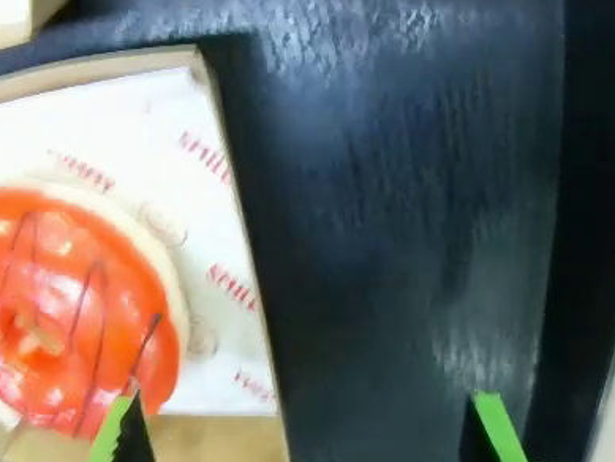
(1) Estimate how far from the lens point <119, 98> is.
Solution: 13.5 centimeters.
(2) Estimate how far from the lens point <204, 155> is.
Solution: 14.1 centimeters.
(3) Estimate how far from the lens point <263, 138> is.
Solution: 16.6 centimeters.
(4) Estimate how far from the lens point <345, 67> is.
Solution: 15.4 centimeters.
